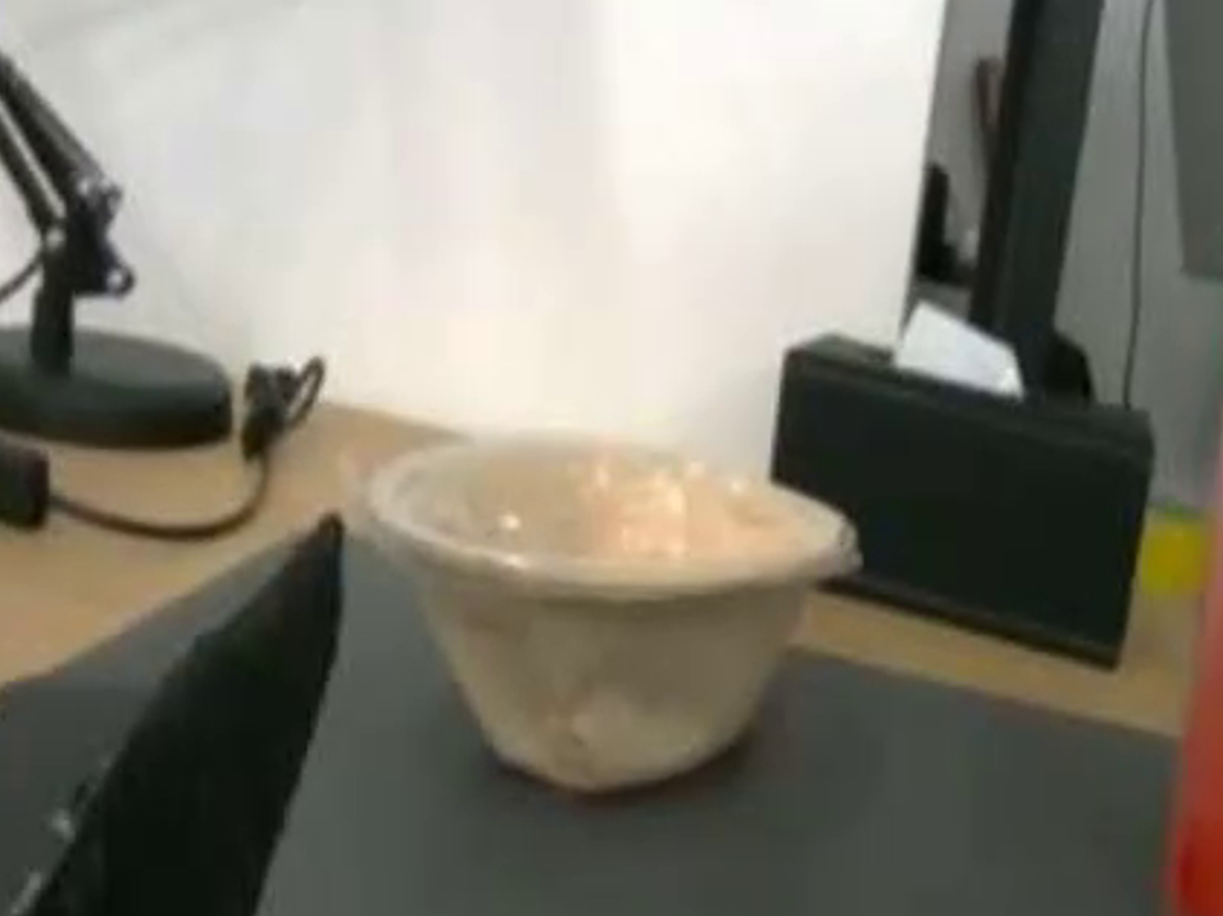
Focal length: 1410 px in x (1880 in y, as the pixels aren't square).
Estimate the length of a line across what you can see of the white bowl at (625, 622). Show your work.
Actual size: about 13.5 cm
Edges: (398, 558), (774, 665)
Apparent size = sqrt((774 - 398)^2 + (665 - 558)^2) = 391 px
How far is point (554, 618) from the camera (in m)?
0.434
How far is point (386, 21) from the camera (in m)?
0.940
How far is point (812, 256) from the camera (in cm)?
92.5
